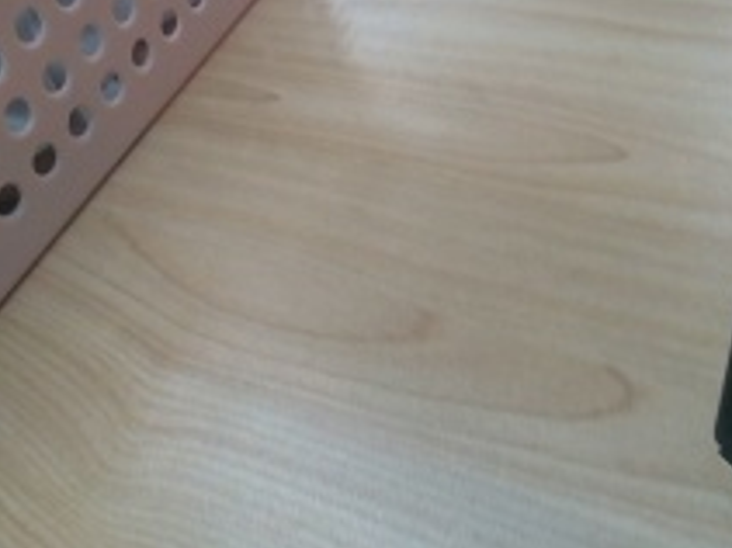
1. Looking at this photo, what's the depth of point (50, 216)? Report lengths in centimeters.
Roughly 19.3 centimeters from the viewpoint.
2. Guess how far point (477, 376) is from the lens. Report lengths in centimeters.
It's about 15.9 centimeters away.
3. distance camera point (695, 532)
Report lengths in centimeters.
I'd estimate 13.6 centimeters.
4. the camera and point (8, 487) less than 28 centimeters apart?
Yes
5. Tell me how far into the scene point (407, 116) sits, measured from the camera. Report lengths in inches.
Looks like 8.3 inches.
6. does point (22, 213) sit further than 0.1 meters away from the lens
Yes
